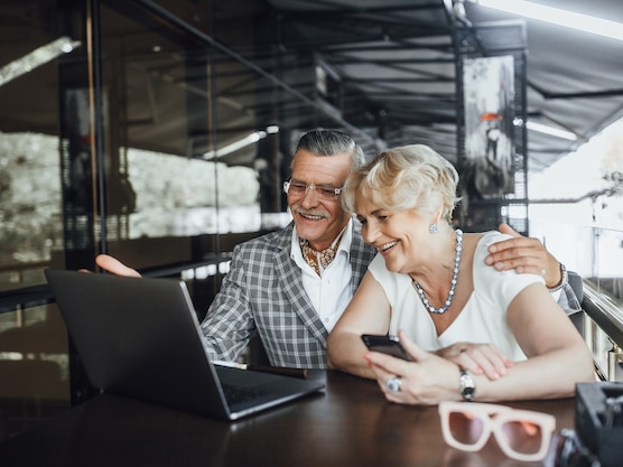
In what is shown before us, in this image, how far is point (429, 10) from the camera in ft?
23.3

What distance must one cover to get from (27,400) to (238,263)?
1425 mm

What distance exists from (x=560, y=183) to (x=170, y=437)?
8503mm

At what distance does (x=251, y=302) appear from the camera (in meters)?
2.36

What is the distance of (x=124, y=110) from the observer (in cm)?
388

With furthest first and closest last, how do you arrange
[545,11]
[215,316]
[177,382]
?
[545,11] → [215,316] → [177,382]

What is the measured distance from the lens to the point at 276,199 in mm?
6930

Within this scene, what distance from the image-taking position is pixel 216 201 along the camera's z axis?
17.5ft

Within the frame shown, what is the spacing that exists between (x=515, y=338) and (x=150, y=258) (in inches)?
112

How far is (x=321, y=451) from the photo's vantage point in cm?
115

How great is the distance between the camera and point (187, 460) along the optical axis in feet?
3.71

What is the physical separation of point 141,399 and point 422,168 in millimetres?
947

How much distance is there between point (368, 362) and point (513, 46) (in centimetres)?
588

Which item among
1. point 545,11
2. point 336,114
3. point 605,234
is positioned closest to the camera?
point 605,234

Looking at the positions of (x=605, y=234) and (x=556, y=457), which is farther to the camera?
(x=605, y=234)

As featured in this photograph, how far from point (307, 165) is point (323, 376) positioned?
0.87 meters

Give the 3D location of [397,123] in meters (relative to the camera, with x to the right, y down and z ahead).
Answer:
(1.70, -2.17, 13.11)

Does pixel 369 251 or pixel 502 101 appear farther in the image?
pixel 502 101

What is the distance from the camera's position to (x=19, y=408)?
301cm

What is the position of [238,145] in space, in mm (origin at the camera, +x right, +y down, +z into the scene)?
(-643, -776, 5833)

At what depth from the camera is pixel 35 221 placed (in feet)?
10.1

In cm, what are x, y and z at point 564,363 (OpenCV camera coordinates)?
(55, 28, 143)

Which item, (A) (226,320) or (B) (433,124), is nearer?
(A) (226,320)
